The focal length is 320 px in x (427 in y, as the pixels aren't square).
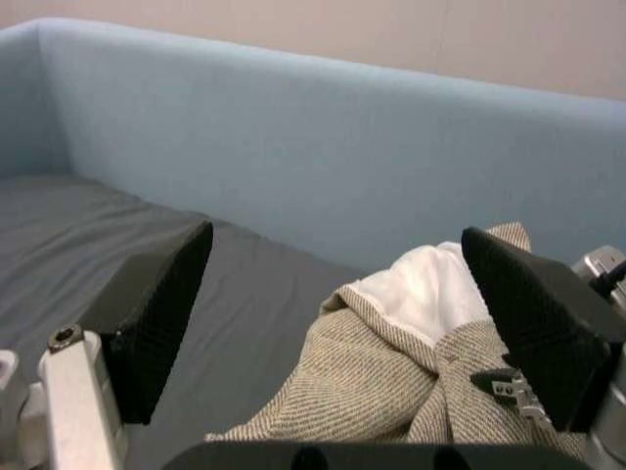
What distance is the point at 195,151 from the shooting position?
900 mm

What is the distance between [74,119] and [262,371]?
98.0 cm

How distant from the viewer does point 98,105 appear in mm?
969

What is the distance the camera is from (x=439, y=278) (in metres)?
0.497

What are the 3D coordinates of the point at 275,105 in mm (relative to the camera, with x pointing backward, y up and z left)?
(-808, 251, 89)

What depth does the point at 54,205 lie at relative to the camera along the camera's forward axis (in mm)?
776

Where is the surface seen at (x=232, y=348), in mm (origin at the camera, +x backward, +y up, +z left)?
(-473, -124, 116)

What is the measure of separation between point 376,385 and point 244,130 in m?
0.628

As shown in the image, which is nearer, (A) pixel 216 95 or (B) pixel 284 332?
(B) pixel 284 332

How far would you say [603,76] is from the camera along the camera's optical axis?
0.717 meters

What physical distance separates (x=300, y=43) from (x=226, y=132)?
28.3 cm

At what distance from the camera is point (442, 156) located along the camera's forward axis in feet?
2.350

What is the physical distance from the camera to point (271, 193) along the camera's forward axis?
856mm

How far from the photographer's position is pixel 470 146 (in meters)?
0.697

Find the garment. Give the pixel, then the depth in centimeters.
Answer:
(391, 372), 40.3 centimeters

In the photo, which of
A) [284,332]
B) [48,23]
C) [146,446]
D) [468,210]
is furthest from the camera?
[48,23]

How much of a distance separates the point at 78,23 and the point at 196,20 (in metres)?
0.371

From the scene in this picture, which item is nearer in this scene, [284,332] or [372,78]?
[284,332]
